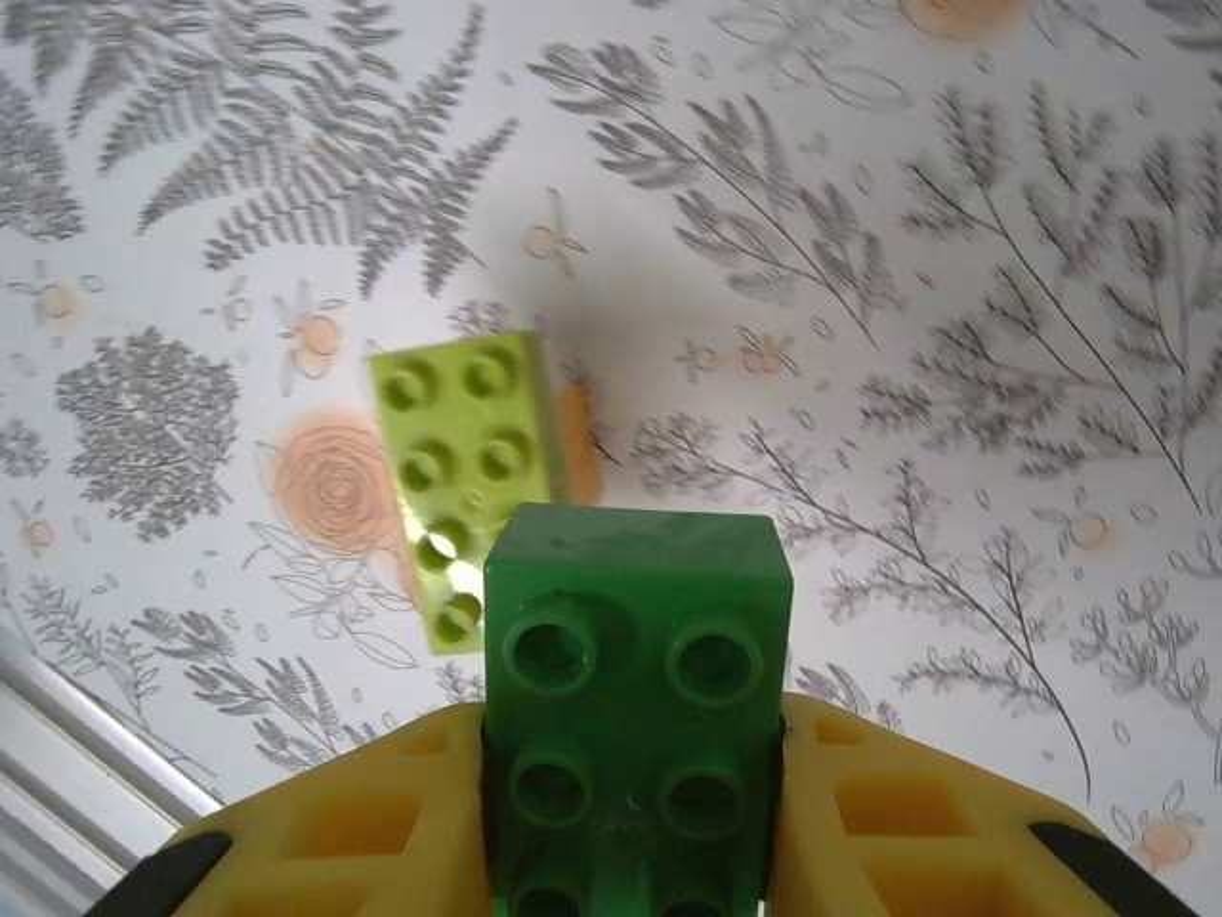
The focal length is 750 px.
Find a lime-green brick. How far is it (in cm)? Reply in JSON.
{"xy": [459, 478], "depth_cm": 14.5}
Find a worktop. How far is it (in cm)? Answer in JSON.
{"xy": [955, 289], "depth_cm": 18.4}
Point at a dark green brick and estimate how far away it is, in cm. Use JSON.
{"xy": [634, 671], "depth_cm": 7.8}
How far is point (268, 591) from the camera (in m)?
0.223
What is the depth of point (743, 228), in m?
0.187
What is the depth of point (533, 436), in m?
0.142
